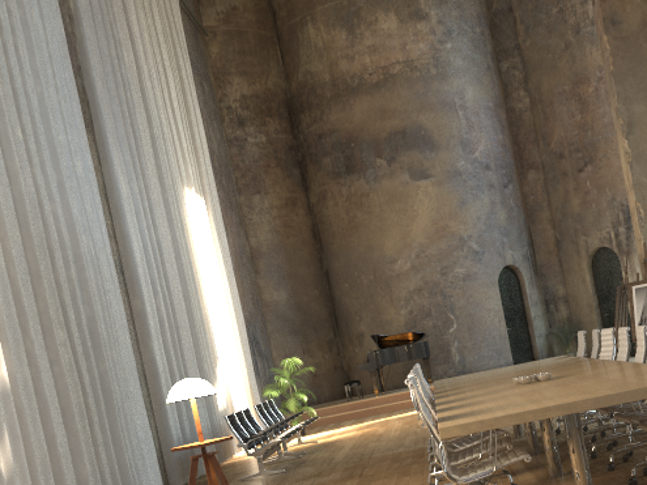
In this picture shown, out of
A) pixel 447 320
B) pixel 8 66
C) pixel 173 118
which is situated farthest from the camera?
pixel 447 320

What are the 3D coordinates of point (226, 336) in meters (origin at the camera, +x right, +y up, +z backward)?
(-1.63, -1.60, -19.77)

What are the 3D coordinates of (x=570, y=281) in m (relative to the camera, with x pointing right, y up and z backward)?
(5.85, -0.89, -27.08)

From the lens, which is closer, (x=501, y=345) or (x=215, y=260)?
(x=215, y=260)

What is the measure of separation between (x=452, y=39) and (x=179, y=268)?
11669 millimetres

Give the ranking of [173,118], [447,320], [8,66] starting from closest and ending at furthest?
1. [8,66]
2. [173,118]
3. [447,320]

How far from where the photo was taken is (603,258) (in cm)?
2633

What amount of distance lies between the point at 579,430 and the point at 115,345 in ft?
23.1

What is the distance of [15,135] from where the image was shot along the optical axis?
11.3 metres

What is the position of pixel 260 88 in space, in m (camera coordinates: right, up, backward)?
(-1.38, 3.44, -27.39)

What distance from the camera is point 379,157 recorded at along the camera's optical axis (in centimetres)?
2617

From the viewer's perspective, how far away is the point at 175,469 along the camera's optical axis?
47.2 feet

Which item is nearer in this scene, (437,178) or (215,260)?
(215,260)

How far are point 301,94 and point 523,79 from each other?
5281 mm

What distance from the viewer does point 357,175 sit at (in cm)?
2642

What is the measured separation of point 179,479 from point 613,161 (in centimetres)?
1498

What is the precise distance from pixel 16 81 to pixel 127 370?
3.38 meters

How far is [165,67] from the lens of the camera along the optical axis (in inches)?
778

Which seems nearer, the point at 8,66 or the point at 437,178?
the point at 8,66

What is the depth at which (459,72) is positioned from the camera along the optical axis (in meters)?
26.5

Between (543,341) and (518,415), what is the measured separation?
21.0m

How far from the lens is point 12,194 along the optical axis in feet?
35.6

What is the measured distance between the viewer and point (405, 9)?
26362 millimetres
